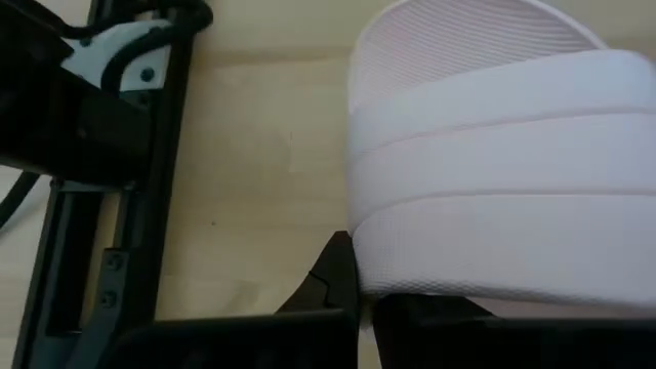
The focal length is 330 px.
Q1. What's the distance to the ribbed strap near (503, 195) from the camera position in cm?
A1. 7.9 centimeters

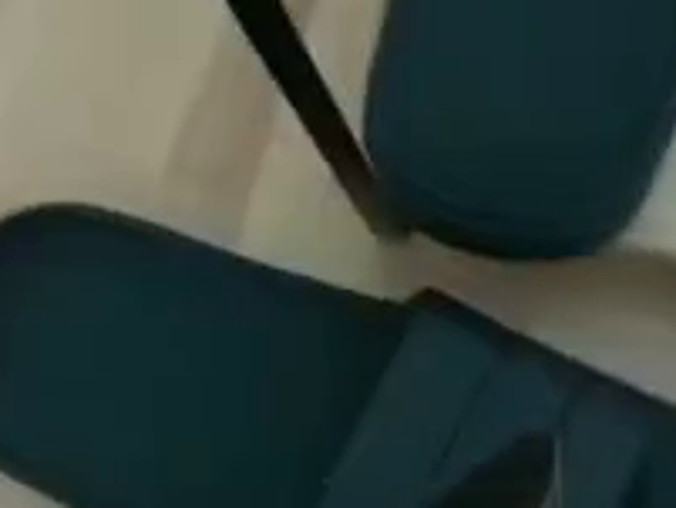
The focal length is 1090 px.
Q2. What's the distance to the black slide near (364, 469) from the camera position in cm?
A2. 28.0 centimeters

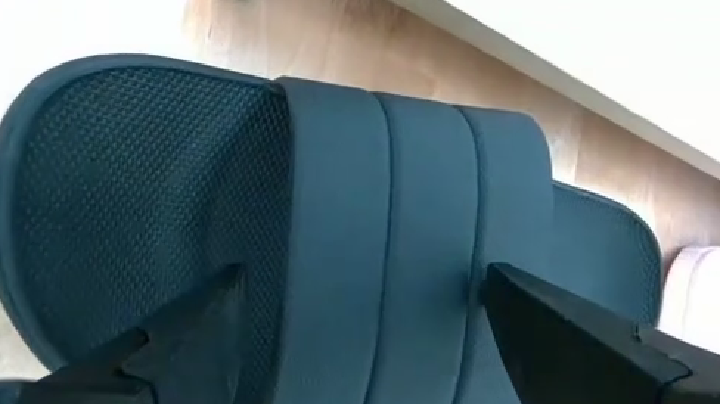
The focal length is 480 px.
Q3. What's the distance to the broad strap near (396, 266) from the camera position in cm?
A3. 9.5 centimeters

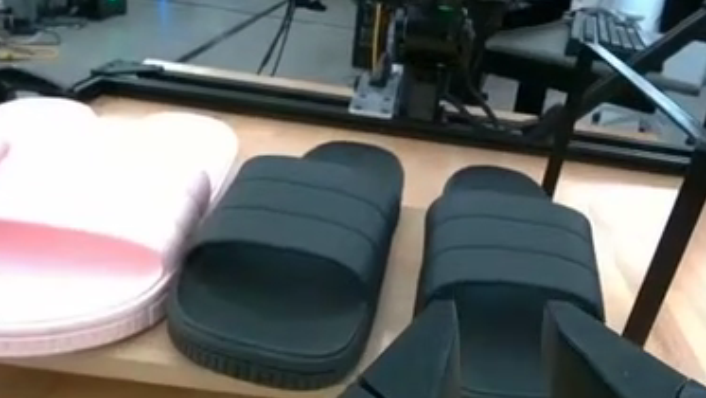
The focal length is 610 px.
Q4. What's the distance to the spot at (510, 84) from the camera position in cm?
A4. 104.9 centimeters

